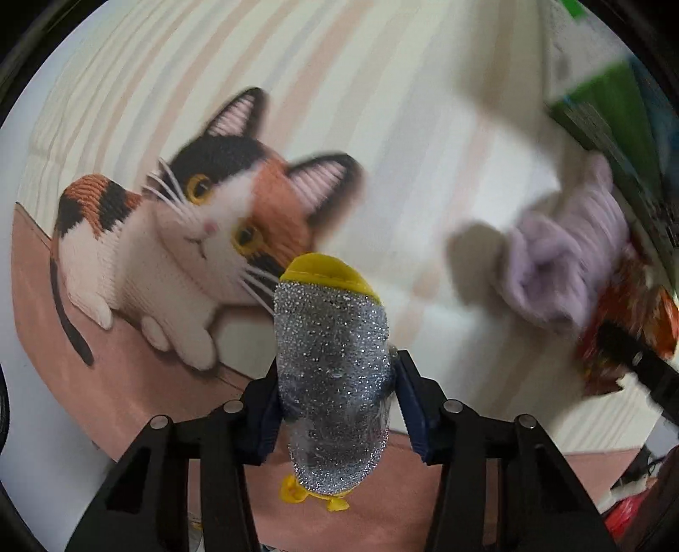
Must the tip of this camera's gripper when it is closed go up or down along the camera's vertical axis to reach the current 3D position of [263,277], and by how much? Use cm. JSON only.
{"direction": "up", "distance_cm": 3.9}

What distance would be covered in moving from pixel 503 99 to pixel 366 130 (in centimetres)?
8.1

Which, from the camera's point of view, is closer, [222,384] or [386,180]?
[386,180]

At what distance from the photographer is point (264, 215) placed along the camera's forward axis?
109 millimetres

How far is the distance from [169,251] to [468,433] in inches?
5.91

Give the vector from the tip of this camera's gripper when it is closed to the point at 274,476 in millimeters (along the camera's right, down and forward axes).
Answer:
(-43, 90, 5)

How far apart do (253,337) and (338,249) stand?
0.06m

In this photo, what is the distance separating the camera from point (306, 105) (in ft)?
0.33

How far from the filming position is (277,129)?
0.10 metres

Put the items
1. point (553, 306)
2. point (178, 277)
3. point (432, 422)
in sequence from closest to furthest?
1. point (432, 422)
2. point (553, 306)
3. point (178, 277)

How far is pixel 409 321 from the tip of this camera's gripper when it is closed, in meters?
0.04

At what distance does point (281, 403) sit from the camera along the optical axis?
0.09 m

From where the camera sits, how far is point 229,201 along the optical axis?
0.355 feet

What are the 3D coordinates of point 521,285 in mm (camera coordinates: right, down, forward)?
(88, -1, 105)

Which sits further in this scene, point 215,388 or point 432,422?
point 215,388

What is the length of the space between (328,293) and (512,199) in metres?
0.10

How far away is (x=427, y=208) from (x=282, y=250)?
0.214ft

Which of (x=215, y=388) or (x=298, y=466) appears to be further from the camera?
(x=215, y=388)

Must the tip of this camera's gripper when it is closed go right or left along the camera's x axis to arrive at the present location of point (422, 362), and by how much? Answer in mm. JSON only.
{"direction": "right", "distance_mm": 39}

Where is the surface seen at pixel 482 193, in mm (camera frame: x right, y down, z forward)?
(65, -43, 101)

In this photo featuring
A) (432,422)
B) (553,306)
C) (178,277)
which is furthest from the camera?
(178,277)

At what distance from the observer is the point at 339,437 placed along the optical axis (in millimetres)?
90

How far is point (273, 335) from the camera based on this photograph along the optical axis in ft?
0.39

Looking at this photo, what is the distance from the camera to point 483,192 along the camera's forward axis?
10.1 cm

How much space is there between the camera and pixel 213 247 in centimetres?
11.2

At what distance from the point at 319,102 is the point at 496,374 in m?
0.16

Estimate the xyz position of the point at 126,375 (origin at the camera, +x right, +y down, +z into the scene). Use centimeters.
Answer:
(-15.2, 6.2, 13.0)
